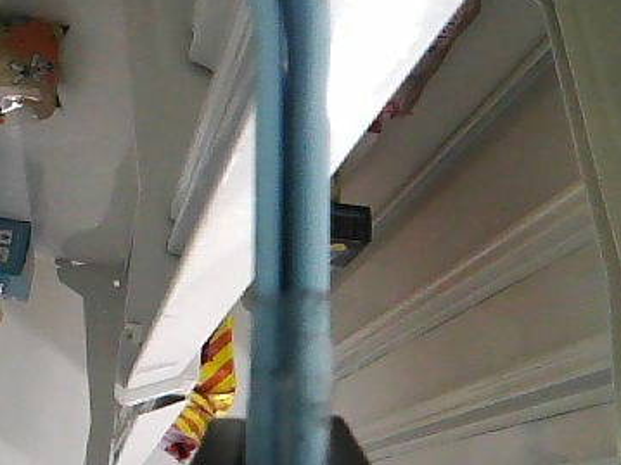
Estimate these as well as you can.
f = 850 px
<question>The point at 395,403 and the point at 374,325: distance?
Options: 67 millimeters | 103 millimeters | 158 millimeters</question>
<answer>103 millimeters</answer>
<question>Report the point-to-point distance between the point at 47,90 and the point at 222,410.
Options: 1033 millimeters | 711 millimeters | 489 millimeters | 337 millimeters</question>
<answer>337 millimeters</answer>
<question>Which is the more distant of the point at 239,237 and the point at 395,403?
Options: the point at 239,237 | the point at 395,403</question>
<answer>the point at 395,403</answer>
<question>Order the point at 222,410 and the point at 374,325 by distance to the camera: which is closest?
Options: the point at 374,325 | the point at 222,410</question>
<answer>the point at 222,410</answer>
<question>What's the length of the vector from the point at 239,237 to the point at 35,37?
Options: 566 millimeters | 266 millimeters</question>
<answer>566 millimeters</answer>
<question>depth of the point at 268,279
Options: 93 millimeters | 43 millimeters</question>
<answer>93 millimeters</answer>
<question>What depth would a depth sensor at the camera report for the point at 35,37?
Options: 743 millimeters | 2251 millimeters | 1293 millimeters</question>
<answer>743 millimeters</answer>
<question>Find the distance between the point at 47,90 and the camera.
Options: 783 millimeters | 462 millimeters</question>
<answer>783 millimeters</answer>
